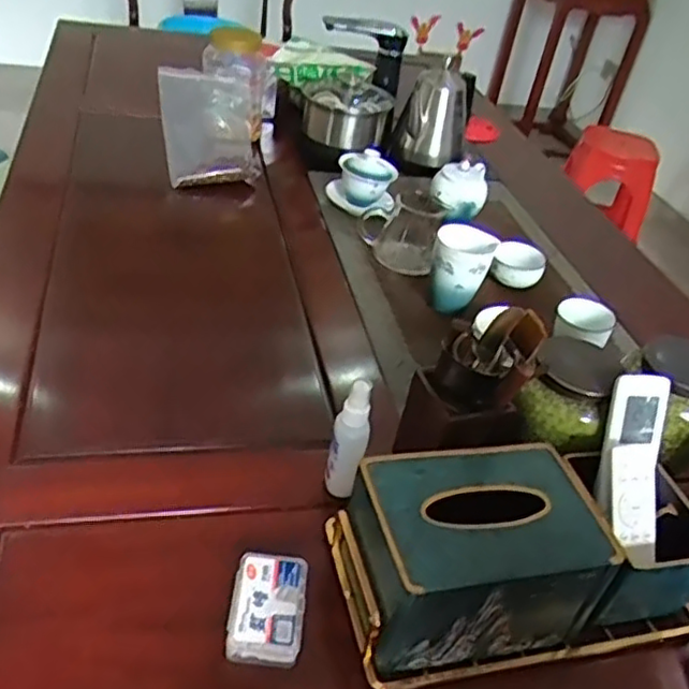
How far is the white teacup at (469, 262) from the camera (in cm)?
94.3
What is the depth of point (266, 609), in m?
0.534
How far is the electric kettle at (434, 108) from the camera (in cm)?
130.4
